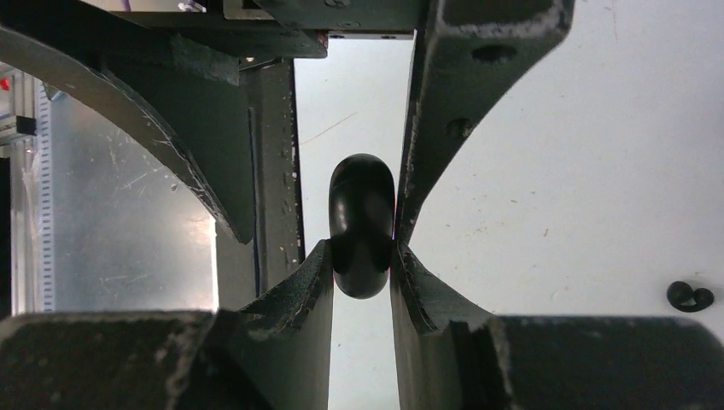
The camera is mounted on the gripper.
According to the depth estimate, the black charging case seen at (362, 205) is 12.6 cm from the camera.
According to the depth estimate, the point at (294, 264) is 40.9 cm from the camera.
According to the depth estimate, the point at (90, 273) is 54.4 cm from the camera.
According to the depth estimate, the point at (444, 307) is 8.0 cm from the camera.
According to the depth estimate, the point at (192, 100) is 11.7 cm from the camera.
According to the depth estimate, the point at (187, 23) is 10.7 cm from the camera.
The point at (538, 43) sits 6.1 cm from the camera.
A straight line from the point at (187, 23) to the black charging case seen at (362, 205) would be 7.7 cm long.
